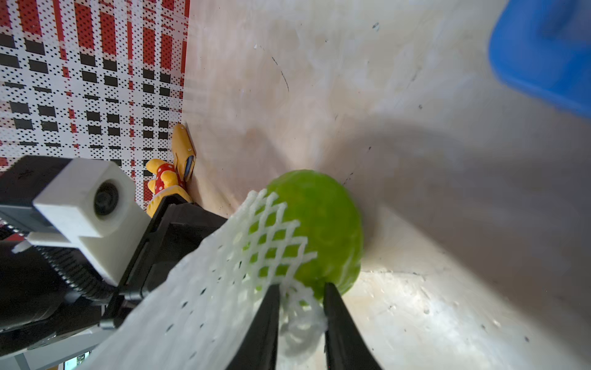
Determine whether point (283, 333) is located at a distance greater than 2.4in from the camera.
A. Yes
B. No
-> A
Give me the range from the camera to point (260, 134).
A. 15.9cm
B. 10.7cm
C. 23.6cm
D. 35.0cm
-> C
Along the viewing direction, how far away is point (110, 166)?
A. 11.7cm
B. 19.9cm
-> A
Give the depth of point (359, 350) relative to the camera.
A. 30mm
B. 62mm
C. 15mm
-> B
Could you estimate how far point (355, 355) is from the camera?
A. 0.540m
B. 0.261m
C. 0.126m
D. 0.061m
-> D
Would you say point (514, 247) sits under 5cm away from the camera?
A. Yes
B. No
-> B
